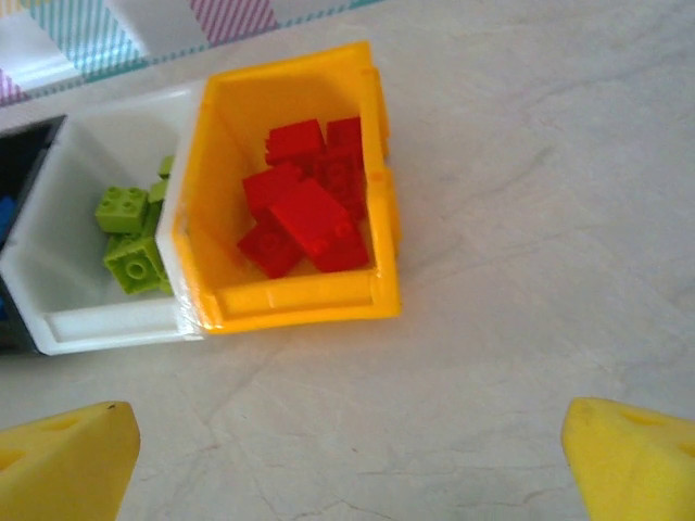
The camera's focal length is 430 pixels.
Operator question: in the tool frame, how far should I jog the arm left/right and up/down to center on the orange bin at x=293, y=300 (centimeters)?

left: 3.0 cm, down: 5.7 cm

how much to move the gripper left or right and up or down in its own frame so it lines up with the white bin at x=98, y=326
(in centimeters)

left: 15.8 cm, down: 8.3 cm

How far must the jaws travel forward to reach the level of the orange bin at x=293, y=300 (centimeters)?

around 14.4 cm

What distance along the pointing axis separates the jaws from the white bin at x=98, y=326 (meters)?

around 0.155 m

